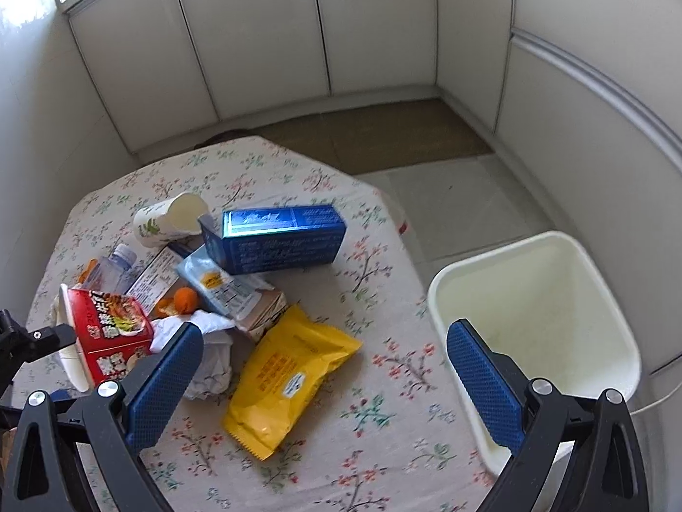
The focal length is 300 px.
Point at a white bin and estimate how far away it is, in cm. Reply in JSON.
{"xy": [537, 298], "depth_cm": 34.2}
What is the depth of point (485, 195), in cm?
69.3
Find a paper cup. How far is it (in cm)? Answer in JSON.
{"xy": [165, 221], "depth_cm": 29.0}
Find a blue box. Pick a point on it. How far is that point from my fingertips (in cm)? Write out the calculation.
Where the fingertips would meet: at (327, 324), depth ≈ 12.9 cm
Blue box: at (259, 239), depth ≈ 25.5 cm
Forward = object depth − fingertip depth = 25.5 − 12.9 = 12.6 cm
Right of the fingertips ≈ -5.8 cm
Down from the fingertips ≈ -3.9 cm
Distance = √(forward² + right² + down²) = √(12.6² + (-5.8)² + (-3.9)²) = 14.4 cm
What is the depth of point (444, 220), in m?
0.663
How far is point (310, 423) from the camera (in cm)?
21.3
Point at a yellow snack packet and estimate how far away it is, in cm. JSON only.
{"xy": [283, 373], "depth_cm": 23.5}
